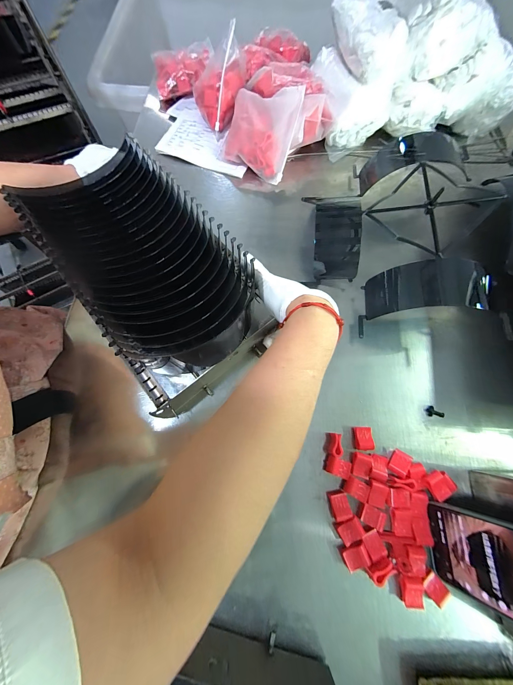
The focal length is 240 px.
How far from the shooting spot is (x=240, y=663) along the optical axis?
214 mm

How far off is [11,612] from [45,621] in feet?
0.047

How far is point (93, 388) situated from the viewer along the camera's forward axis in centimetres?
40.0

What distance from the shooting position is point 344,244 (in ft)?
1.283

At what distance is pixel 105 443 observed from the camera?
0.368 meters

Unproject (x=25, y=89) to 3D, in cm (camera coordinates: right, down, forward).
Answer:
(-61.6, -67.5, 64.7)

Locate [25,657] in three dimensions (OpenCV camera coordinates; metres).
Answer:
(-0.090, 0.122, 0.094)

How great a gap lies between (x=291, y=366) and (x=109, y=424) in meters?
0.340

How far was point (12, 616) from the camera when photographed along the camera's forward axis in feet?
0.334

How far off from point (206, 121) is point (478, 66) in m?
0.472

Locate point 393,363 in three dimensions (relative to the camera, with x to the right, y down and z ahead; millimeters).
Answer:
(199, 31, 352)

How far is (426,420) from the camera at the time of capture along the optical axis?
12.86 inches

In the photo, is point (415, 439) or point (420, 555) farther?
point (415, 439)

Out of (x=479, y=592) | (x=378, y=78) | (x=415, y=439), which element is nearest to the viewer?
(x=479, y=592)

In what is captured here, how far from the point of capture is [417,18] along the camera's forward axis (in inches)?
14.34

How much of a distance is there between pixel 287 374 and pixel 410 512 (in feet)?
0.822

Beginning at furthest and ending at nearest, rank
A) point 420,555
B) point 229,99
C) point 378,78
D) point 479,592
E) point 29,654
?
point 229,99, point 378,78, point 420,555, point 479,592, point 29,654

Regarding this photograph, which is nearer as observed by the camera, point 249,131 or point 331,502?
point 331,502

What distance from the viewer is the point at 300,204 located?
0.443m

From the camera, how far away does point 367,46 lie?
381 millimetres

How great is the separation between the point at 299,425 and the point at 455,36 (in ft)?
2.025

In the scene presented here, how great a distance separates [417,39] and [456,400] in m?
0.547

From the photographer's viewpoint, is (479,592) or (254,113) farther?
(254,113)
